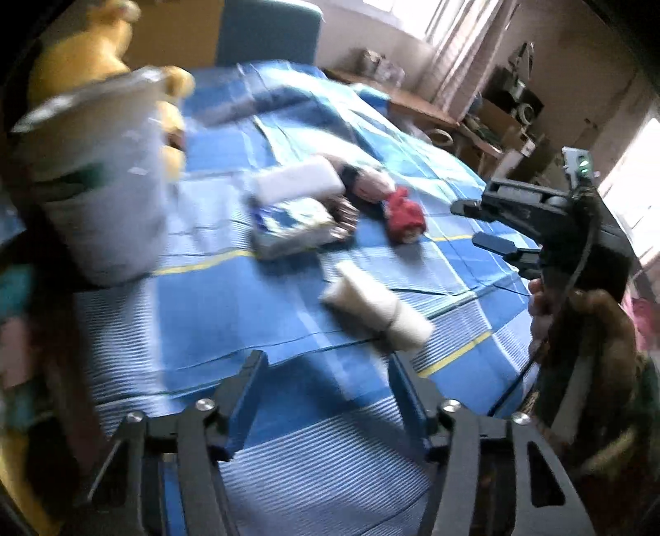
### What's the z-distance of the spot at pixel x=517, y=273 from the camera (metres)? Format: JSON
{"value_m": 0.361}

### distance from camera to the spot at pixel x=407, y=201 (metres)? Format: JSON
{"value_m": 0.303}

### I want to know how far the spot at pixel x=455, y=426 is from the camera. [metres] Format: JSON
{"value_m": 0.064}

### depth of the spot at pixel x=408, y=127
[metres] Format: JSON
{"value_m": 0.902}

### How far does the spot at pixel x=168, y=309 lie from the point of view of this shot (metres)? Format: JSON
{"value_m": 0.179}

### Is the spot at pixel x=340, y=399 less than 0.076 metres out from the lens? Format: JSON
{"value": false}

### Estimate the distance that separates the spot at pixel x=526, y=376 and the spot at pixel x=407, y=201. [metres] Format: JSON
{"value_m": 0.285}

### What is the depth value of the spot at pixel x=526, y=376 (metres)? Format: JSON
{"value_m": 0.242}

